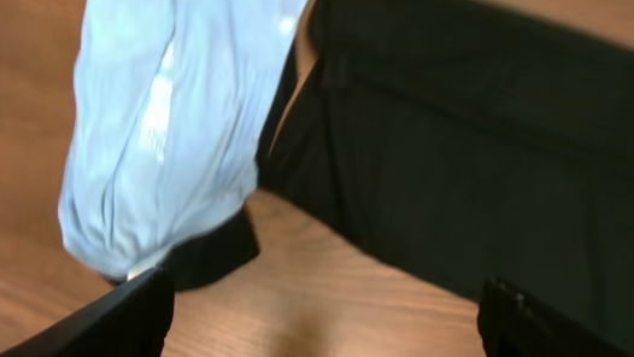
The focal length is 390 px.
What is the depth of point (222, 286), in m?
0.43
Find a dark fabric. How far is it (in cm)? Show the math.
Location: (489, 146)
Opposite edges: (475, 298), (566, 29)
Span in pixels = sqrt((566 - 475)^2 + (298 - 29)^2) = 284 px
Actual span ≈ 31.7 cm
Distance from the camera = focal length * actual span / span in pixels = 390 * 31.7 / 284 = 43.5 cm
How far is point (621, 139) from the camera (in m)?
0.43
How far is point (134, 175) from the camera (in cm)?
40.5
